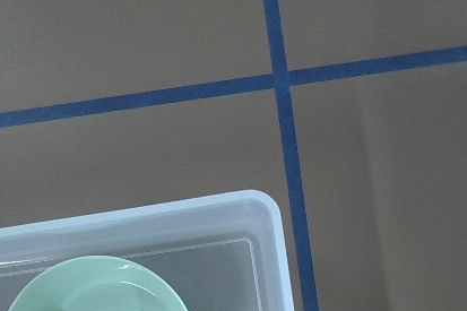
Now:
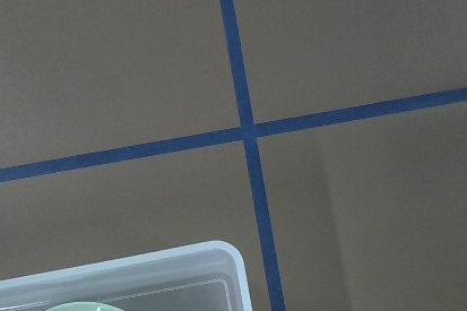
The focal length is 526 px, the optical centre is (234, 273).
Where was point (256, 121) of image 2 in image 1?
[289, 68]
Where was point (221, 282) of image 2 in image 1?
[245, 241]
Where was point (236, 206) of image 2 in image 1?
[265, 160]
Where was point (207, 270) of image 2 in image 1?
[232, 228]
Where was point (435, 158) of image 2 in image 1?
out of view
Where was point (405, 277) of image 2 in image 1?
[444, 243]
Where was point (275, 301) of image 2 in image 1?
[303, 264]
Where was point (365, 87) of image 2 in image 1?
[410, 35]
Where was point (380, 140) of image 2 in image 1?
[424, 93]
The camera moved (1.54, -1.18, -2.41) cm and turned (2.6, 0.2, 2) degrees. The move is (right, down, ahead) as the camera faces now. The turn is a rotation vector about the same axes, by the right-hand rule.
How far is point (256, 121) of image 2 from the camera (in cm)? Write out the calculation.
In image 1: (289, 68)
Lens distortion: small
With the camera's turn undone = (289, 68) rotated by (-2.6, -0.2, -2) degrees = (280, 93)
Disparity in y = 93 − 121 = -28 px
Pixels from centre = 93 − 273 = -180 px
Depth = (focal length × move down − pixels from centre × move ahead) ÷ disparity = (526 × (-1.18) − (-180) × (-2.41)) ÷ (-28) = (-620.68 − 433.8) ÷ (-28) = -1054.48 ÷ (-28) = 37.7 cm
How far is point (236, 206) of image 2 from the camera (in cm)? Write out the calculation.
In image 1: (265, 160)
Lens distortion: small
With the camera's turn undone = (265, 160) rotated by (-2.6, -0.2, -2) degrees = (259, 184)
Disparity in x = 259 − 236 = 23 px
Pixels from centre = 259 − 234 = 25 px
Depth = (focal length × move right − pixels from centre × move ahead) ÷ disparity = (526 × 1.54 − 25 × (-2.41)) ÷ 23 = (810.04 − (-60.25)) ÷ 23 = 870.29 ÷ 23 = 37.8 cm
